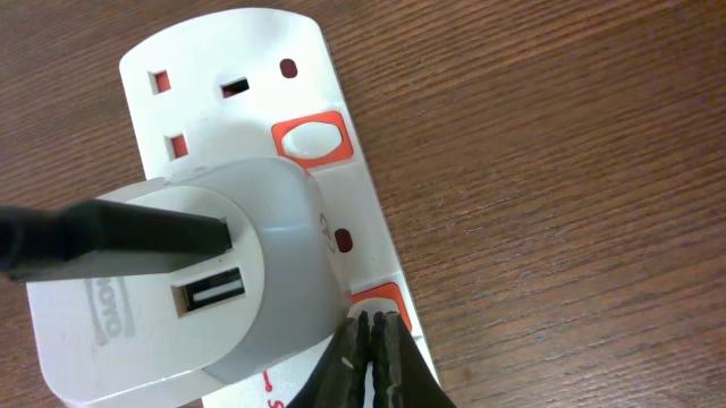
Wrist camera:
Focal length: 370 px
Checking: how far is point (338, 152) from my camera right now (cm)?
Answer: ~11.1 centimetres
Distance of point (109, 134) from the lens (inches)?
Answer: ~5.7 inches
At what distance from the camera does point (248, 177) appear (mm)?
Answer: ~77 millimetres
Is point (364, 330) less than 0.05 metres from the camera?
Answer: nope
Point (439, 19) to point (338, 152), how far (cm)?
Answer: ~6.8 centimetres
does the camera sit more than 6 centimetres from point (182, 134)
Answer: yep
